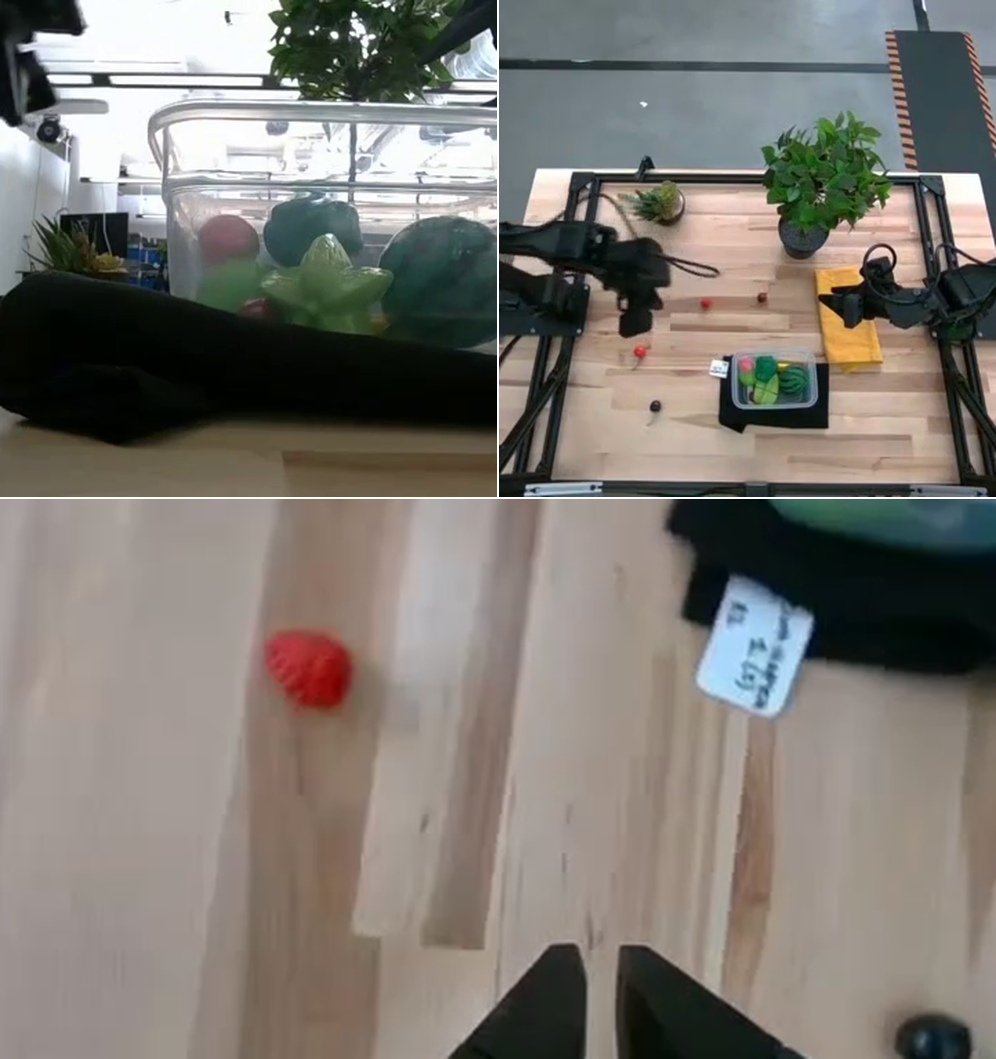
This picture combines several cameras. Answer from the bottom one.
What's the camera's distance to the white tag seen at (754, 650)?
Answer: About 291 mm
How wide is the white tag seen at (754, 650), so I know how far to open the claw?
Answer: About 37 mm
